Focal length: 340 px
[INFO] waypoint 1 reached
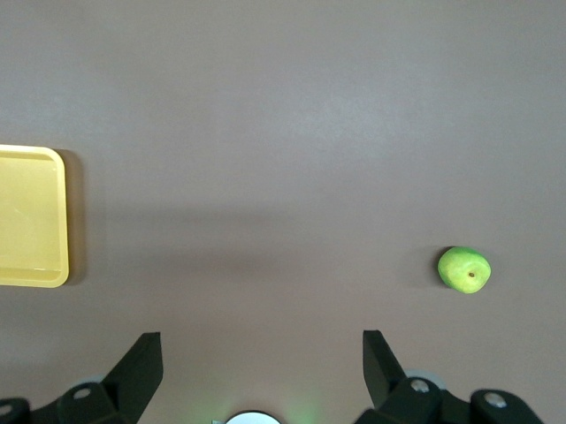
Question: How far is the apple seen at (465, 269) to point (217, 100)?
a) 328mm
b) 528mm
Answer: b)

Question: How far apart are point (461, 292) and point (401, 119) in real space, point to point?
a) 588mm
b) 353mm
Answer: b)

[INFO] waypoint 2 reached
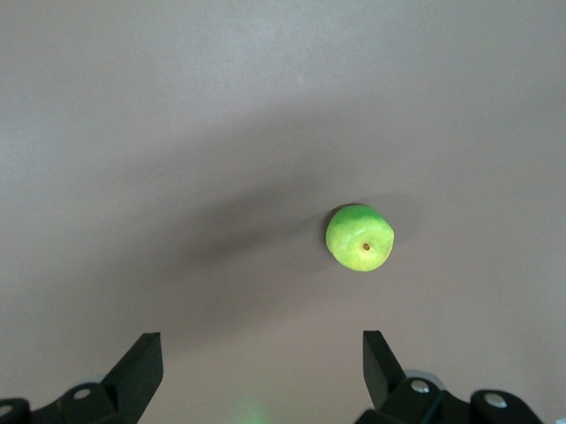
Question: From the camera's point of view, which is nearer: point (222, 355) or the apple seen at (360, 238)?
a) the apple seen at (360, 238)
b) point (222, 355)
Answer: a)

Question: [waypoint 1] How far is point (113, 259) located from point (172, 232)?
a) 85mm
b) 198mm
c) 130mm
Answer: c)

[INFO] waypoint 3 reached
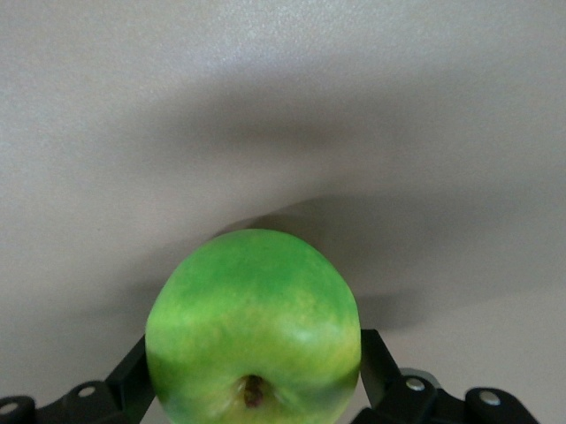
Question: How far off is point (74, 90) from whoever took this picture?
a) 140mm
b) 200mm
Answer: a)

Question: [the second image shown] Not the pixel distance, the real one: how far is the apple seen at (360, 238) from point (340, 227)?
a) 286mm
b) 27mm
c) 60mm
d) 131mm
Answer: b)

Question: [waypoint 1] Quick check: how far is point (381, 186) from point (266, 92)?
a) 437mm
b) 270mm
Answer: b)

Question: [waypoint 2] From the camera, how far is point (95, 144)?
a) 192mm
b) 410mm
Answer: b)

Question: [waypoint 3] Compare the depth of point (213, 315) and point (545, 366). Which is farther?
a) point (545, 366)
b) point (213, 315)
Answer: a)

